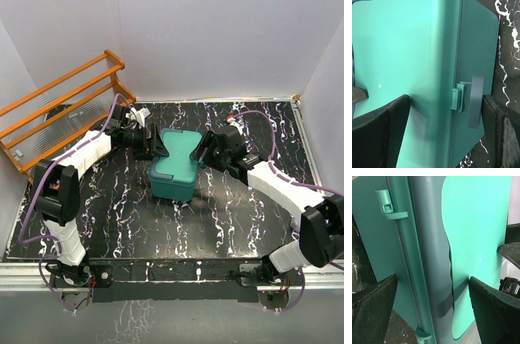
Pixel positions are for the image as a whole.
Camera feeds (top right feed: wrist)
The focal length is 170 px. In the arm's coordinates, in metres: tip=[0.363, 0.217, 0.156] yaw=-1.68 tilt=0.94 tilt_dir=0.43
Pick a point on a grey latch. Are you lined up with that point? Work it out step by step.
Grey latch: pixel (474, 103)
Where the gripper would land, going straight down: (445, 97)
Offset right in the picture: about 0.030 m
Offset up in the picture: about -0.001 m
Picture right, in the arm's axes = (cos(yaw), sin(yaw)) = (cos(-1.68), sin(-1.68)) = (-0.109, -0.994)
Picture up, in the arm's axes = (-sin(yaw), cos(yaw)) = (0.994, -0.109)
Move = offset right * picture right + offset up * picture up = 0.030 * (-0.109, -0.994) + (-0.001) * (0.994, -0.109) = (-0.004, -0.030) m
New position = tip + move = (0.363, 0.217) + (-0.004, -0.030) = (0.359, 0.187) m
Distance to move = sqrt((-0.004)^2 + (-0.030)^2) = 0.030 m
Lined up (within 0.02 m)? 0.030 >= 0.02, so no
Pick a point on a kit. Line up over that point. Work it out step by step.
Kit: pixel (403, 39)
Where the gripper would land, going straight down: (445, 97)
Offset right in the picture: about -0.036 m
Offset up in the picture: about 0.051 m
Picture right, in the arm's axes = (cos(yaw), sin(yaw)) = (cos(-1.68), sin(-1.68)) = (-0.109, -0.994)
Picture up, in the arm's axes = (-sin(yaw), cos(yaw)) = (0.994, -0.109)
Move = offset right * picture right + offset up * picture up = -0.036 * (-0.109, -0.994) + 0.051 * (0.994, -0.109) = (0.055, 0.030) m
New position = tip + move = (0.363, 0.217) + (0.055, 0.030) = (0.418, 0.247) m
Distance to move = sqrt(0.055^2 + 0.030^2) = 0.063 m
Lined up to begin with (within 0.02 m)? 0.063 >= 0.02, so no
